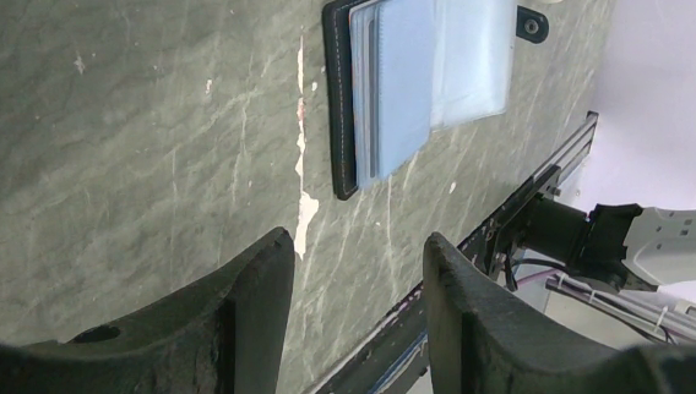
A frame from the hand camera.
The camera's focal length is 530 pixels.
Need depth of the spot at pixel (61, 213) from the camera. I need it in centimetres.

about 16.7 centimetres

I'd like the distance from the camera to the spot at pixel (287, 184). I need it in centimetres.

about 24.9 centimetres

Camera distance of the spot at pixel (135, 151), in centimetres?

about 17.9 centimetres

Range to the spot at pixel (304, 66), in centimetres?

about 22.9 centimetres

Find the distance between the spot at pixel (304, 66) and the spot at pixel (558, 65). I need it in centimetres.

about 39.7 centimetres

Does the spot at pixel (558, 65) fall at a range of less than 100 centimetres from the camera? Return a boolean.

true

